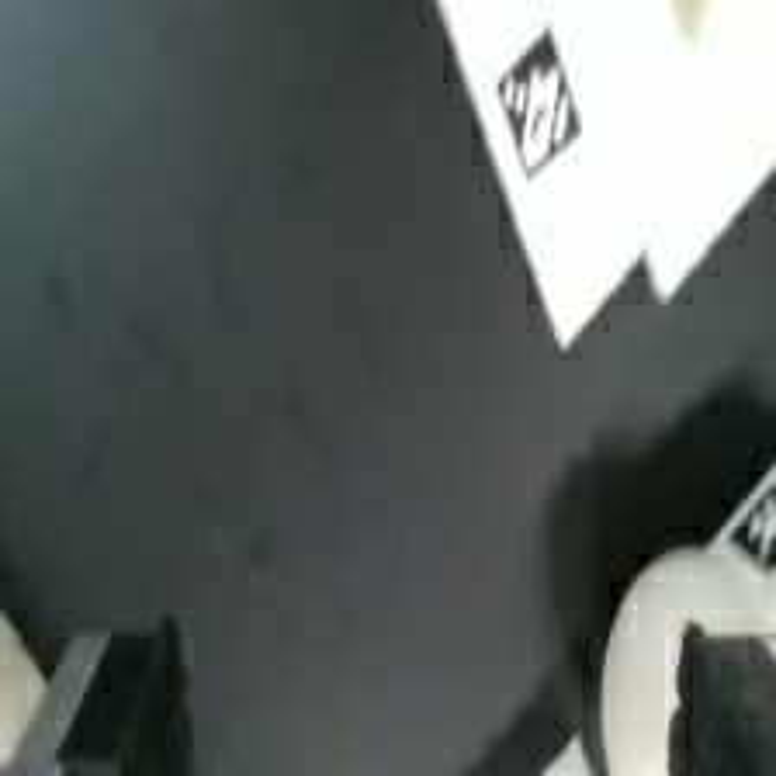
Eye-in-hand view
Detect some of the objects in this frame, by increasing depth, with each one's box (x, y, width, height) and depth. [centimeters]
- white paper sheet: [644, 0, 132, 301], 11.4 cm
- white round object: [603, 547, 173, 229], 17.2 cm

